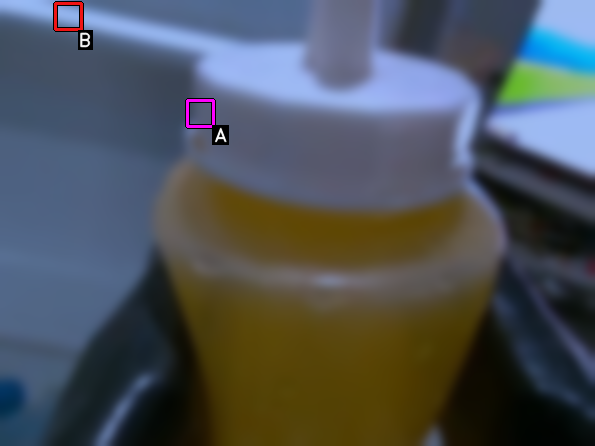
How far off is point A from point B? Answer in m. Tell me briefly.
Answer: Roughly 0.186m.
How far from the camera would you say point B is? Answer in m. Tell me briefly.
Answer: That's 0.208m.
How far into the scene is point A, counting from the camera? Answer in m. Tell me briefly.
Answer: The camera is 0.063m from point A.
